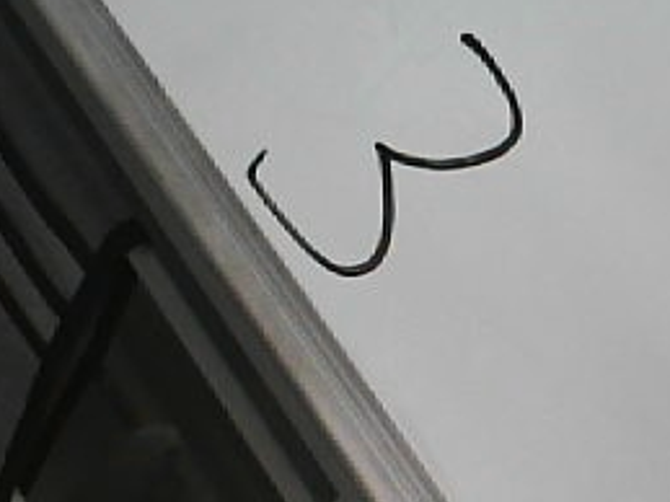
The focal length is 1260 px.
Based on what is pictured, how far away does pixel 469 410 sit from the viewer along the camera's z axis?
14.49 inches

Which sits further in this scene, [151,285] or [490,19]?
[151,285]

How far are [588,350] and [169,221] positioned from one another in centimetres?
15.0

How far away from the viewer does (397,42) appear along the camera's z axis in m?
0.381

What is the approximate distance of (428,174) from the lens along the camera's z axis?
14.78 inches

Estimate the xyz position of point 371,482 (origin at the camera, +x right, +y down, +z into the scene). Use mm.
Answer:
(11, 67, 376)

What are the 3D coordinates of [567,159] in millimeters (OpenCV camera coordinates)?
(66, -26, 357)

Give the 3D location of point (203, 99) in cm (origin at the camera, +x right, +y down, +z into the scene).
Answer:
(-4.2, -4.9, 41.0)

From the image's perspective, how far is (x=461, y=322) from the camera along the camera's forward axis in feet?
1.213

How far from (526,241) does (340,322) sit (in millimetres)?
64

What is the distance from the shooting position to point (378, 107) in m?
0.383

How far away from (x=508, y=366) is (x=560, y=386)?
0.053 feet

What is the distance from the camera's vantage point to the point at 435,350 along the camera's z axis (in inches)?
14.70

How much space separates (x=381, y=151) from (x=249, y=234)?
51 millimetres

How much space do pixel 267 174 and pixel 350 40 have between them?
0.163 feet

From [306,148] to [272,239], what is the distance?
3.0 cm

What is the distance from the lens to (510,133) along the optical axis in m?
0.364

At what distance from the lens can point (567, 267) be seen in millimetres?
356

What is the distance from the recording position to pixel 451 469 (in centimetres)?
37.0
